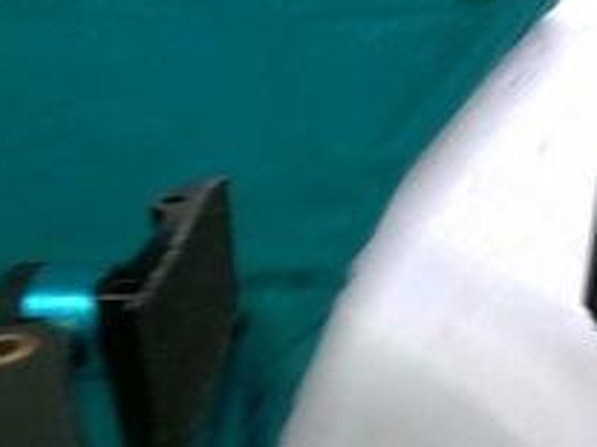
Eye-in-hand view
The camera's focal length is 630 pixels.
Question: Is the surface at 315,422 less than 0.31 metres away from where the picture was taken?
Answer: Yes.

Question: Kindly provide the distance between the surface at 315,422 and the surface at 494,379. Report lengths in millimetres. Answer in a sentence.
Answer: In the real scene, the surface at 315,422 and the surface at 494,379 are separated by 40 millimetres, point to point.

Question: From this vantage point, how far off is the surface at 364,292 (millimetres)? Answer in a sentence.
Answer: From the viewpoint of this photo, the surface at 364,292 is 154 millimetres away.

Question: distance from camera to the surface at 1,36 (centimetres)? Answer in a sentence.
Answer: The z-distance from the camera to the surface at 1,36 is 24.3 centimetres.

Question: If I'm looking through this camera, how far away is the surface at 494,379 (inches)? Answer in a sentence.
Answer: The distance from the camera to the surface at 494,379 is 5.2 inches.

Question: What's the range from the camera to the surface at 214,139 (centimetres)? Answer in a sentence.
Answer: The distance between the lens and the surface at 214,139 is 19.6 centimetres.

